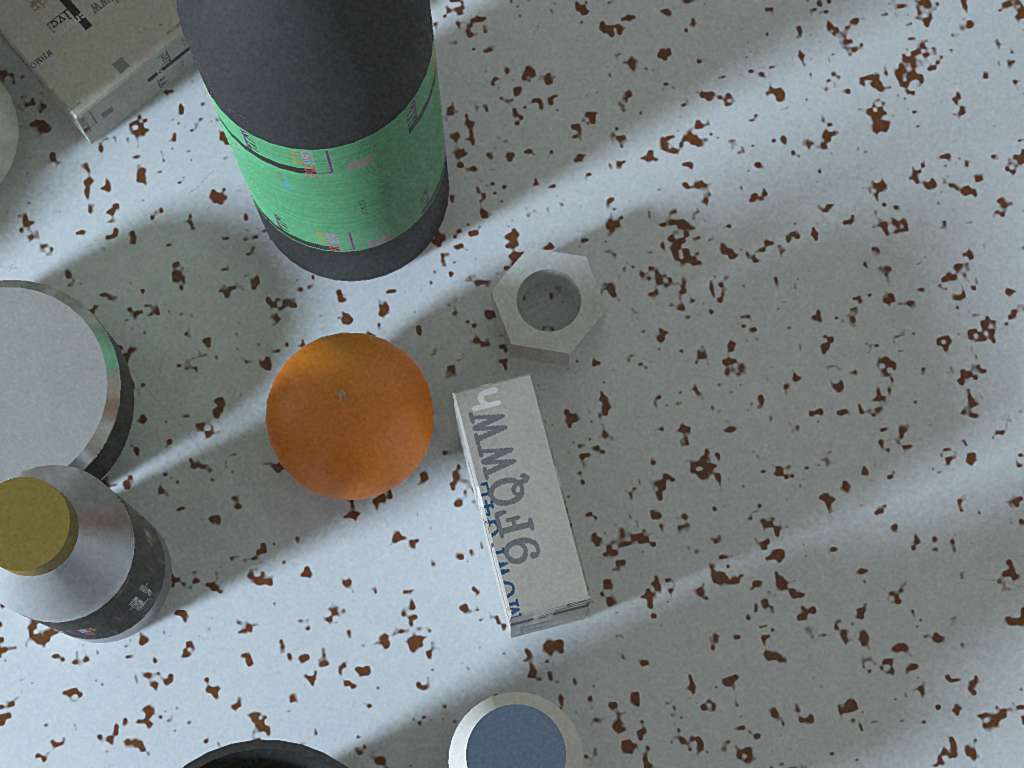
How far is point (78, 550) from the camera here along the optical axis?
629 mm

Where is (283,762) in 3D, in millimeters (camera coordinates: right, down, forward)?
(-76, 127, 652)

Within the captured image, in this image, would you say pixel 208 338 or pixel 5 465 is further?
pixel 208 338

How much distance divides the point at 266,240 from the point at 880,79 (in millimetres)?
252

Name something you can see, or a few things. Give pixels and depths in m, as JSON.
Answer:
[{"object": "bottle", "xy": [79, 556], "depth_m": 0.630}, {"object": "box", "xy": [521, 505], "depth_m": 0.669}]

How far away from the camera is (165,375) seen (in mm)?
751

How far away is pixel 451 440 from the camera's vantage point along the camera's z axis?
0.744m

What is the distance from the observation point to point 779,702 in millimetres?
722

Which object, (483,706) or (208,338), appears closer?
(483,706)

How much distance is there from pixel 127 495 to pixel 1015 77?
386mm

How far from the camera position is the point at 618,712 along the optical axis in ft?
2.366

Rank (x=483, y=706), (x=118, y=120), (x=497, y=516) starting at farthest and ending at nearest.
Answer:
(x=118, y=120)
(x=497, y=516)
(x=483, y=706)

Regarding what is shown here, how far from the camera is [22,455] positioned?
70.8cm

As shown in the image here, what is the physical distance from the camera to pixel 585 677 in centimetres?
72.4

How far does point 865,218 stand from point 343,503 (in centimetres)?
23.2

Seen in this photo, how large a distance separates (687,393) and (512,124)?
5.06 inches

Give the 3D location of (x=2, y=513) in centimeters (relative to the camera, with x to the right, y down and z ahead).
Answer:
(-16.1, 4.1, 61.4)

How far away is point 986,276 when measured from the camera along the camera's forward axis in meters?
0.758
